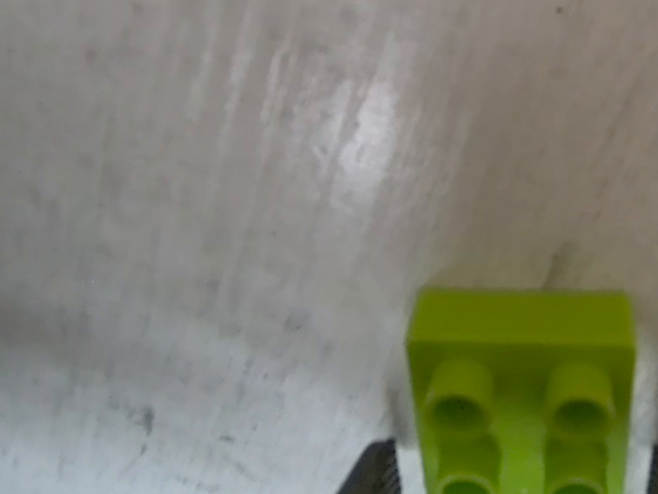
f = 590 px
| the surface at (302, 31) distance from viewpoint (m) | 0.071 |
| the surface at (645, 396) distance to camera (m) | 0.089 |
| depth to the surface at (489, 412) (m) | 0.081 |
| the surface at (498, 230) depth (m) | 0.079 |
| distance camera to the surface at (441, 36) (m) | 0.066 |
